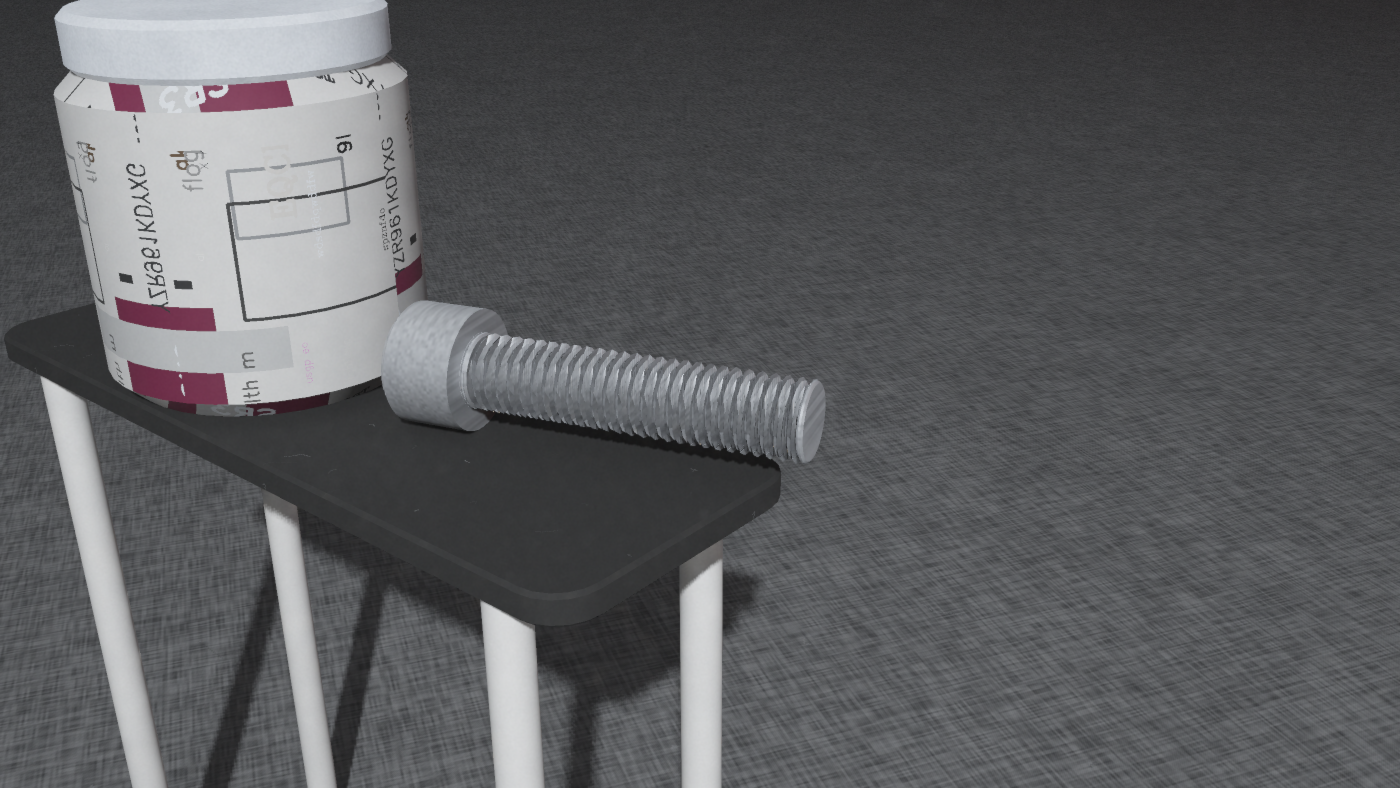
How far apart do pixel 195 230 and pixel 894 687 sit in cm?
40.3

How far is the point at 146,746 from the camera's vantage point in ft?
1.443

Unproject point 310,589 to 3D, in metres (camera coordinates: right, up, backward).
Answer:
(-0.206, -0.104, -0.682)

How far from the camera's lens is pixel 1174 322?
1.051 meters

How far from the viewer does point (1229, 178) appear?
4.888ft

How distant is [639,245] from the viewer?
4.107 ft

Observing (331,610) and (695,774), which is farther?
(331,610)

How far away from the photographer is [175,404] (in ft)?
1.087

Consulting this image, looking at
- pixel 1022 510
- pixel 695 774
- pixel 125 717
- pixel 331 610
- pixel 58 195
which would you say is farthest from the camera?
pixel 58 195

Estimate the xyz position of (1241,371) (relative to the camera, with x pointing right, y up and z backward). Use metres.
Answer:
(0.402, 0.017, -0.955)

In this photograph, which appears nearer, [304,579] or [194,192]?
[194,192]

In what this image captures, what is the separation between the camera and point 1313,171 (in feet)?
4.986

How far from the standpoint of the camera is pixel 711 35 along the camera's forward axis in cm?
256.2

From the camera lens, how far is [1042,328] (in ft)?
3.409

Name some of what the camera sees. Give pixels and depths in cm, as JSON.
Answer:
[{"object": "bolt", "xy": [588, 387], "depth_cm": 30.4}]

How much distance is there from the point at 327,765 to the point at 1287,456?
62.1 centimetres

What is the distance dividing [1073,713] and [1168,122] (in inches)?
54.69

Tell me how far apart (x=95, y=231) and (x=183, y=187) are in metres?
0.033
